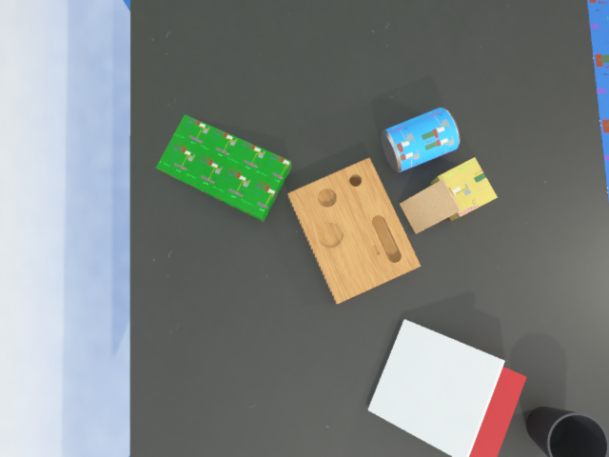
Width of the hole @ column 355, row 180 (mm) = 21mm
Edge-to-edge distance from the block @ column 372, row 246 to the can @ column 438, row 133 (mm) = 30mm
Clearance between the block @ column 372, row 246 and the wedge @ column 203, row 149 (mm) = 18mm
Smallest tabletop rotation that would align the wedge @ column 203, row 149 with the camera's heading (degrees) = 63 degrees
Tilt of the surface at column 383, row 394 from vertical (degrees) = 58 degrees
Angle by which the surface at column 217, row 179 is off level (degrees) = 11 degrees
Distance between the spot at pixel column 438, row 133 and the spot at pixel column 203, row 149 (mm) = 389mm
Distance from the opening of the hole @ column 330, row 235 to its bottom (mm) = 5mm
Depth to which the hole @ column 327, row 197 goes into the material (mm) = 10mm
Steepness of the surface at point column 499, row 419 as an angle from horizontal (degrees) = 0 degrees
